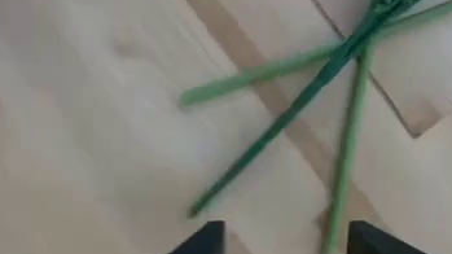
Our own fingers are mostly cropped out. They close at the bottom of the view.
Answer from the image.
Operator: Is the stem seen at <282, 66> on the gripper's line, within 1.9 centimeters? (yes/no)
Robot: No.
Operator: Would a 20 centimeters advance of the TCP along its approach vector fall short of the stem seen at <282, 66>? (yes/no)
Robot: No.
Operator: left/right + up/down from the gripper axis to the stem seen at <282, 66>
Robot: 0.1 centimeters to the right and 3.4 centimeters up.
